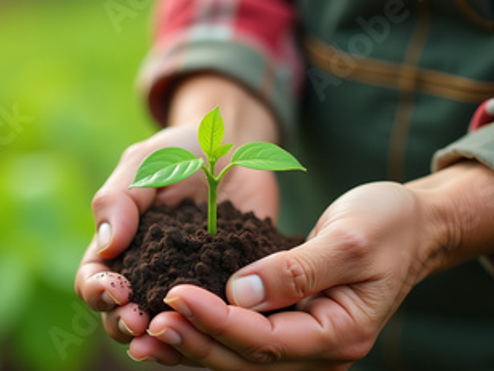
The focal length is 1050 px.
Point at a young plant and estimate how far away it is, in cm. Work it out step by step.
Pixel: (214, 151)
Endpoints: (137, 172), (287, 151)
Apparent size = √((287 − 137)² + (172 − 151)²) = 151 px
Actual size ≈ 7.4 cm
Distance from the camera = focal length × actual size / apparent size = 1050 × 7.4 / 151 = 51.5 cm
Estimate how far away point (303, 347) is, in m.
0.50
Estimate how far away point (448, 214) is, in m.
0.53
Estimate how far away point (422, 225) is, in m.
0.53
